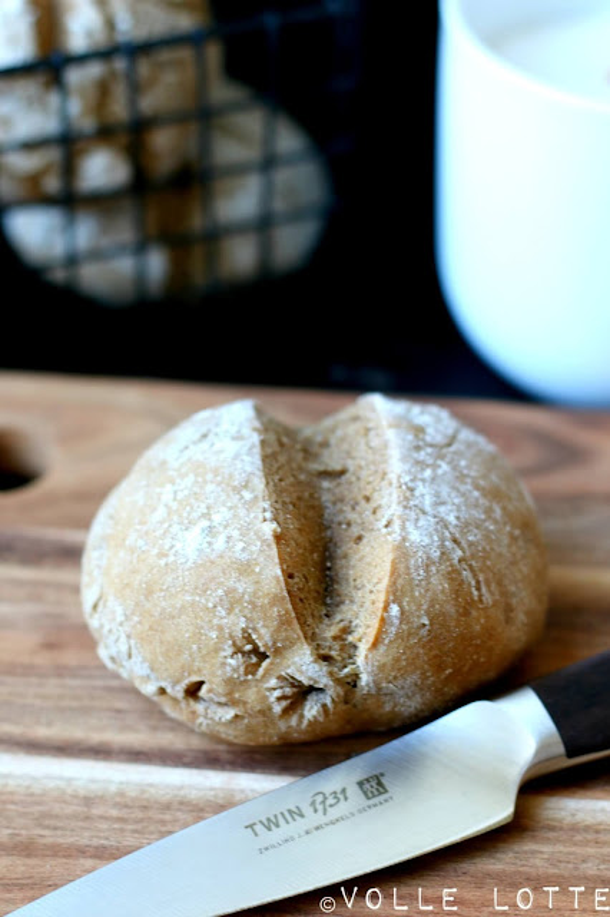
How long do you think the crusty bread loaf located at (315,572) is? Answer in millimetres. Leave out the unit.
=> 100
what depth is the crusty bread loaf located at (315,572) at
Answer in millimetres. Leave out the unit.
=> 357
